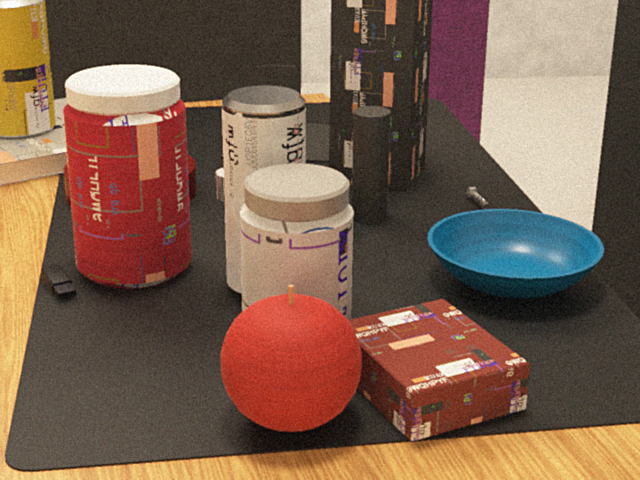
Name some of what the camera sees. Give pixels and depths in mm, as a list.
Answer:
- cylinder [370,164]: 825 mm
- bowl [515,251]: 784 mm

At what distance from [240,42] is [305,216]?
27.91 inches

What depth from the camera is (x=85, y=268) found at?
73.8cm

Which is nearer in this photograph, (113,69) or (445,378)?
(445,378)

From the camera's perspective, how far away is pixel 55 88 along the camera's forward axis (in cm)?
124.8

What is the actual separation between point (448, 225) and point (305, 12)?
3.28m

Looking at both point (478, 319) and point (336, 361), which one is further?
point (478, 319)

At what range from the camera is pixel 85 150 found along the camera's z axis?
2.292 feet

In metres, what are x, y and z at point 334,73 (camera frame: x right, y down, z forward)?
(0.012, -0.136, 0.890)

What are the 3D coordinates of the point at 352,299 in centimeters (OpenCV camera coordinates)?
(2.2, 4.0, 72.5)

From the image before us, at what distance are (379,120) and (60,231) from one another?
0.838ft

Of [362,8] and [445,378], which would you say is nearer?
[445,378]

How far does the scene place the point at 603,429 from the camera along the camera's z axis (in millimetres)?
587

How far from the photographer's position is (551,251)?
774 millimetres

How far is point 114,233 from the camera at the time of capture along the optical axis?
71.6 centimetres

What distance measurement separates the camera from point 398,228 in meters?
0.84

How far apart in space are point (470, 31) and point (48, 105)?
1.14 m

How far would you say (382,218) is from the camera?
33.34 inches
